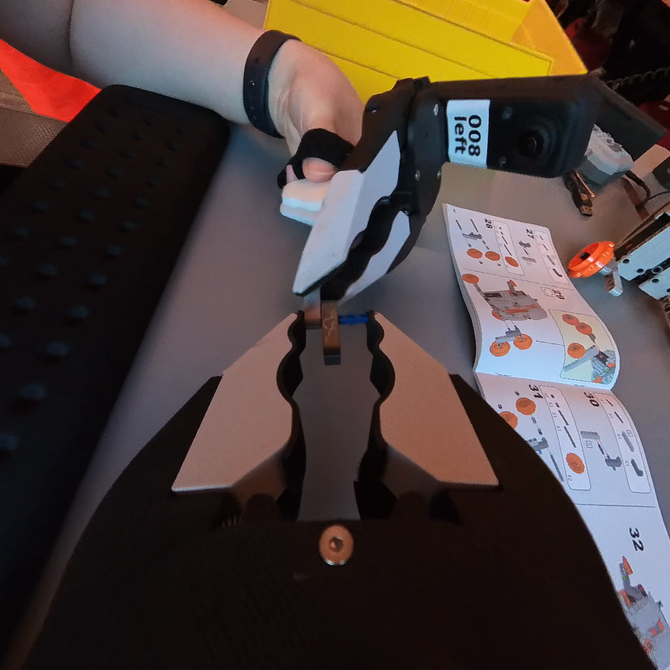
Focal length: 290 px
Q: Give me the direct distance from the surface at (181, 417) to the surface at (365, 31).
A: ~35.3 centimeters
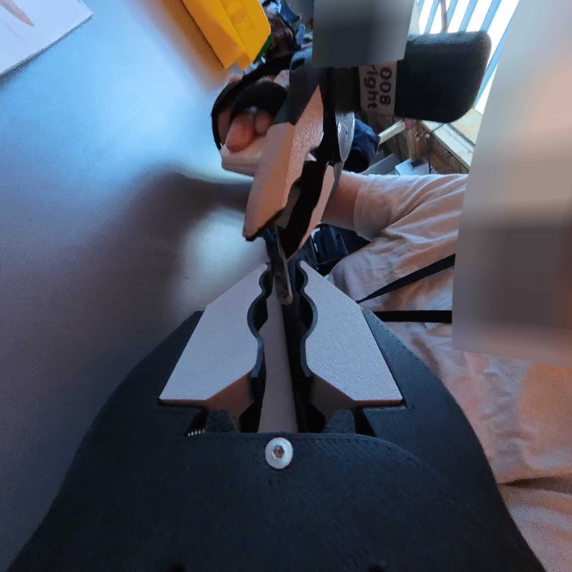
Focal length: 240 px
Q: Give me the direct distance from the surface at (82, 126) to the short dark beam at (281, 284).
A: ~13.7 centimeters
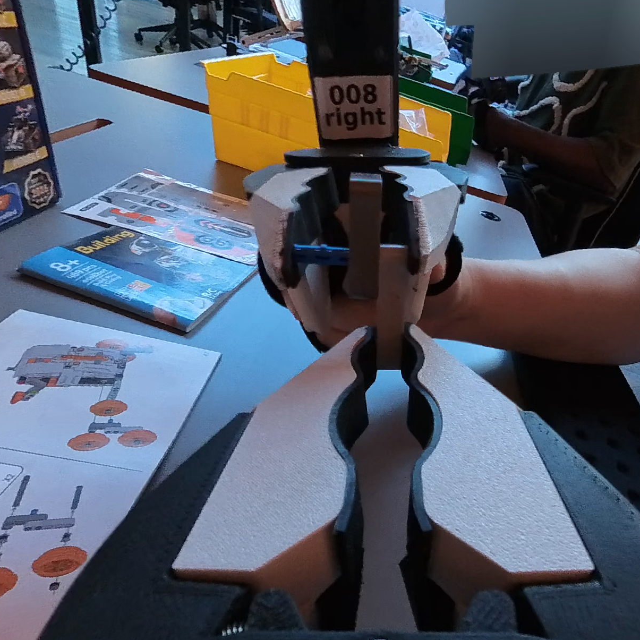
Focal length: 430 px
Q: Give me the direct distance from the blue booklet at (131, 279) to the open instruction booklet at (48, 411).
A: ~12.8 centimeters
